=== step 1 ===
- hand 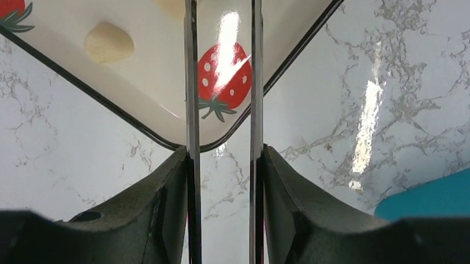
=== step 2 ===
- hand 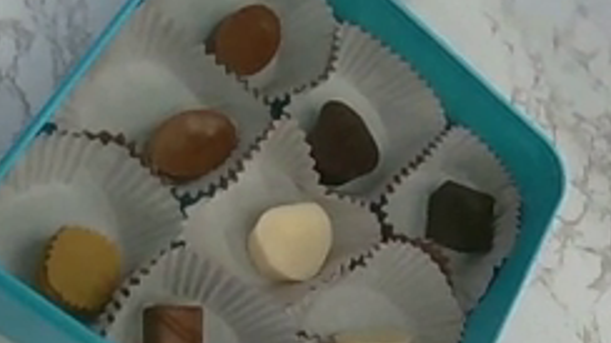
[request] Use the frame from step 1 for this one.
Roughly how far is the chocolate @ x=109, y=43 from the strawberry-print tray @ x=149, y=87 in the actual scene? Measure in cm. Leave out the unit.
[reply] 4.5
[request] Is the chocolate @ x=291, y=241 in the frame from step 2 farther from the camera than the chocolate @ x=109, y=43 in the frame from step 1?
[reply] Yep.
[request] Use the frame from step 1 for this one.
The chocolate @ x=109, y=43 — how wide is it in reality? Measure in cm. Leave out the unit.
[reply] 3.0
